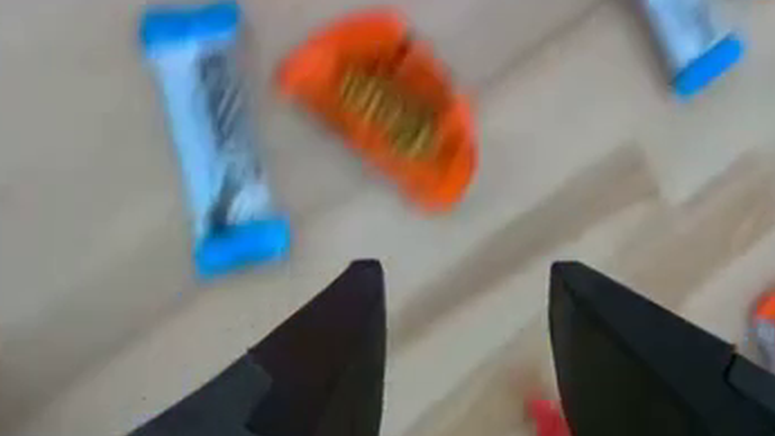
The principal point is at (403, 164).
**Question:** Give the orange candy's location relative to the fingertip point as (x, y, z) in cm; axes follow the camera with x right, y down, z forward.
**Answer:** [-1.9, -3.8, 15.9]

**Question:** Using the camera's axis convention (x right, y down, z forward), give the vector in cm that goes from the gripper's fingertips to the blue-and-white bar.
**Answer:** [-7.8, -2.8, 15.1]

